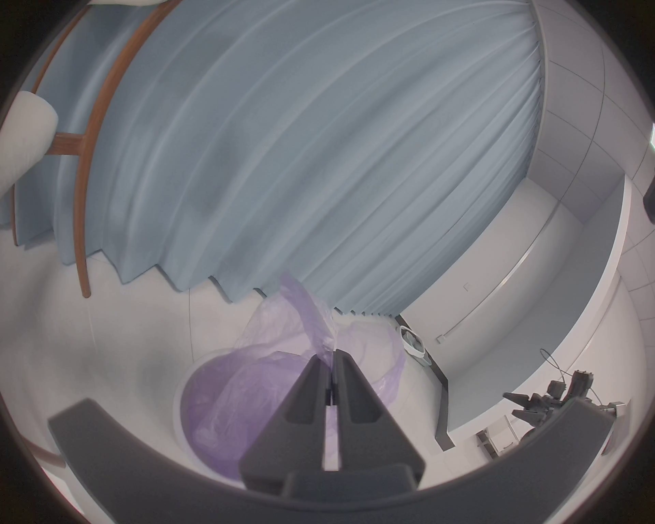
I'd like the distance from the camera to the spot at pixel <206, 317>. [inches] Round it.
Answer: Its depth is about 20 in.
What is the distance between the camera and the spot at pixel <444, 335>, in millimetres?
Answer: Close to 1674 mm.
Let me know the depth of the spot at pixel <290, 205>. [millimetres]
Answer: About 475 mm.
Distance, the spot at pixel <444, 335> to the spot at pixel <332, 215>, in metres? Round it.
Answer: About 1.94 m, straight-line.
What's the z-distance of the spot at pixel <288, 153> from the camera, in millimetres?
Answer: Somewhere near 381 mm.
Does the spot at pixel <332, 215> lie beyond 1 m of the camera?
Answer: no
